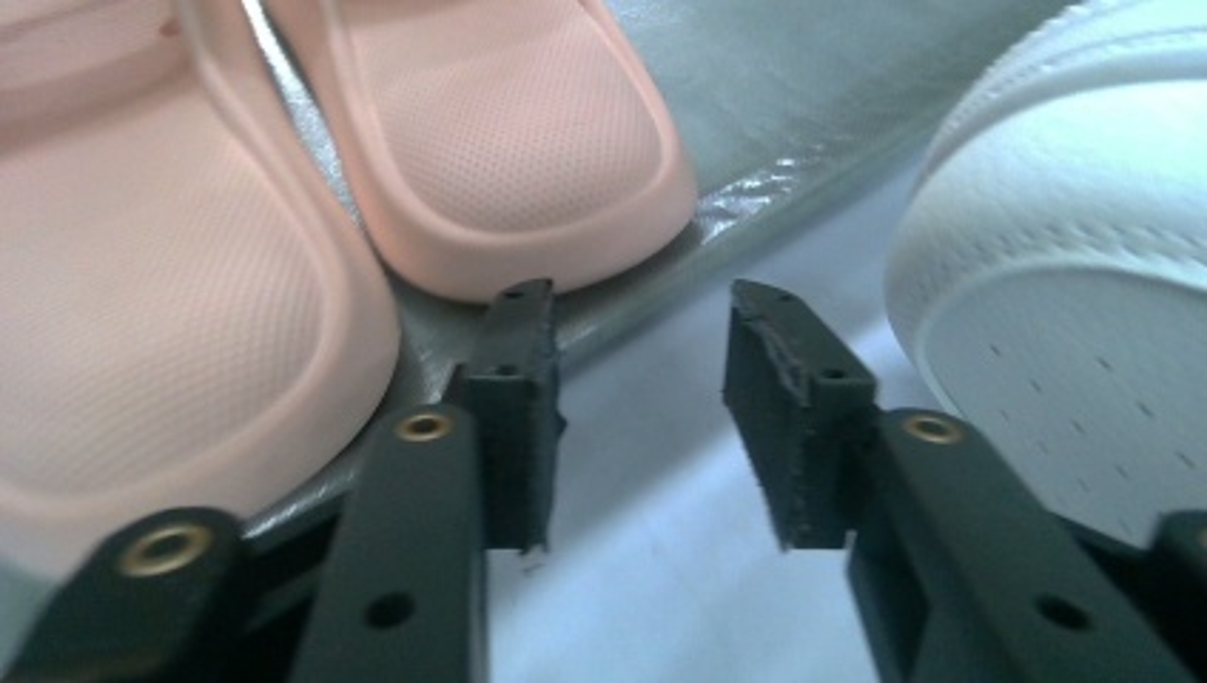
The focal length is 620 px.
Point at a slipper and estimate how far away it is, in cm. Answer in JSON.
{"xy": [516, 169], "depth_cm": 14.8}
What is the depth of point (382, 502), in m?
0.063
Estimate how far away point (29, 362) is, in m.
0.113
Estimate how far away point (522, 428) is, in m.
0.081
